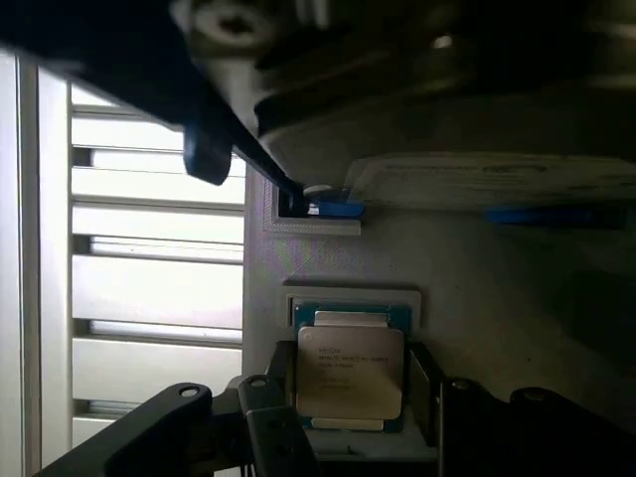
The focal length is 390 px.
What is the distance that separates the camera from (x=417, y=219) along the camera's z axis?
166 millimetres

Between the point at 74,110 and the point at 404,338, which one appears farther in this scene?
the point at 74,110

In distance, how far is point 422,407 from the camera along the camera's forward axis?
119 mm

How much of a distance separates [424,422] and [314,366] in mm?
45

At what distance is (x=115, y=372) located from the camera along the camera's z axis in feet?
0.604

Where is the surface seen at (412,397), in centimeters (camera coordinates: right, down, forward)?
(3.3, 5.3, 13.3)

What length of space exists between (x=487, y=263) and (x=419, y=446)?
0.087 m

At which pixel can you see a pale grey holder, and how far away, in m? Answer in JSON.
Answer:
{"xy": [347, 297], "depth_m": 0.161}

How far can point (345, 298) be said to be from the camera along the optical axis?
161mm

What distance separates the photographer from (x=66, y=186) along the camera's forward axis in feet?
0.578

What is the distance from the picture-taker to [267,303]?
17.1cm

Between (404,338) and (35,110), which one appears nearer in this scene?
(404,338)

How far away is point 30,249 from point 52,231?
16 millimetres

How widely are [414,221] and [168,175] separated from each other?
0.110 metres

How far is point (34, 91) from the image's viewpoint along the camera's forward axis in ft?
0.576

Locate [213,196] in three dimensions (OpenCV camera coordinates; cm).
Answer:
(-4.6, -2.1, 17.5)

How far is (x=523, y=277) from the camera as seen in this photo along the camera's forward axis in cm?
16.7

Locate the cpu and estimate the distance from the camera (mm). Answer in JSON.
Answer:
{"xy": [349, 370], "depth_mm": 144}
